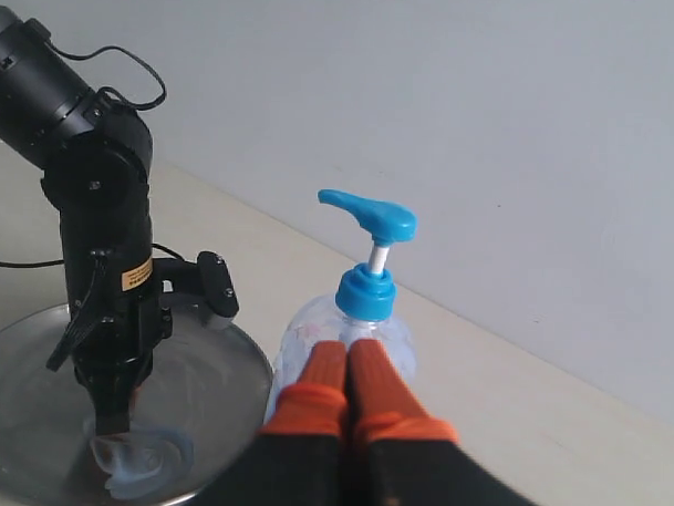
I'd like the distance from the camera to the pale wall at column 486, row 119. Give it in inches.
Approximately 24.0 in.
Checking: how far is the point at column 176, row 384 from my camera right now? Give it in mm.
The point at column 176, row 384 sits about 513 mm away.
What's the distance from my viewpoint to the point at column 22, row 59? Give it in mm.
Maybe 284 mm.
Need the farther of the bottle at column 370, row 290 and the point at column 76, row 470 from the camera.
The point at column 76, row 470 is further away.
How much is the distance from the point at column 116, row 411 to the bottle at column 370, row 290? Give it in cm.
It comes to 20.5 cm.
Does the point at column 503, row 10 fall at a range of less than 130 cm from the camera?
Yes.
